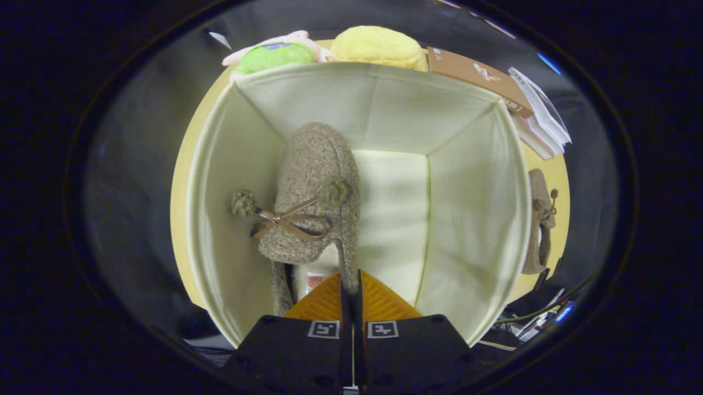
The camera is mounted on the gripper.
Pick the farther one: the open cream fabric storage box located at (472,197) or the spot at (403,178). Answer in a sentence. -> Comparing the open cream fabric storage box located at (472,197) with the spot at (403,178), the object at greater depth is the spot at (403,178).
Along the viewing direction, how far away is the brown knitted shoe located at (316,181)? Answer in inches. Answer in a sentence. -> The brown knitted shoe located at (316,181) appears at a camera distance of 4.9 in.
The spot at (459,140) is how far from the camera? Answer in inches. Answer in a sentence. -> From the lens, the spot at (459,140) is about 5.9 in away.
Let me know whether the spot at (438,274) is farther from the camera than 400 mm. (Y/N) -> N
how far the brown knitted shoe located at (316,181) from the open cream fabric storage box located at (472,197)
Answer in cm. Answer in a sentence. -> The vector from the brown knitted shoe located at (316,181) to the open cream fabric storage box located at (472,197) has a length of 13.3 cm.
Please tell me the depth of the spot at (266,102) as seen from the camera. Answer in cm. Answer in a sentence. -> The spot at (266,102) lies at roughly 11.9 cm from the camera.
